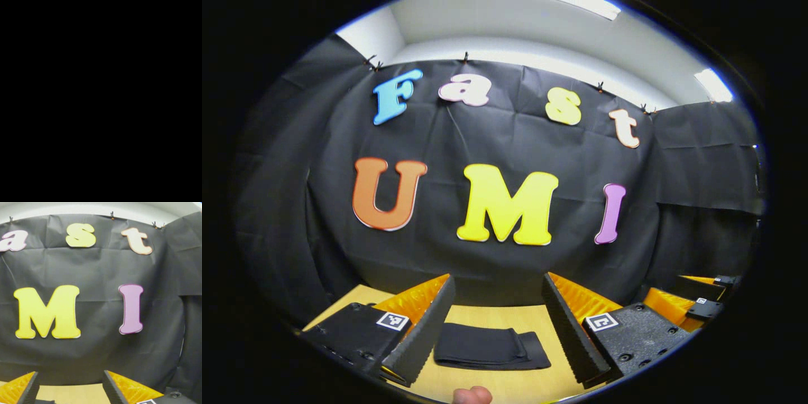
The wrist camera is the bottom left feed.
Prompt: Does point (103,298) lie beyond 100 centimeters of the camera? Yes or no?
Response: No

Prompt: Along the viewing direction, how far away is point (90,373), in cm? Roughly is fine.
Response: 68 centimeters

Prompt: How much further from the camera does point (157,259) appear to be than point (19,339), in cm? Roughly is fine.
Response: 25 centimeters

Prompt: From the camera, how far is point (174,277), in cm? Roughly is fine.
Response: 88 centimeters

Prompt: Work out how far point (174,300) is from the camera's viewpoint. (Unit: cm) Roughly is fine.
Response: 84 centimeters

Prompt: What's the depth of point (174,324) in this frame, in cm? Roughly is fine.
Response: 80 centimeters

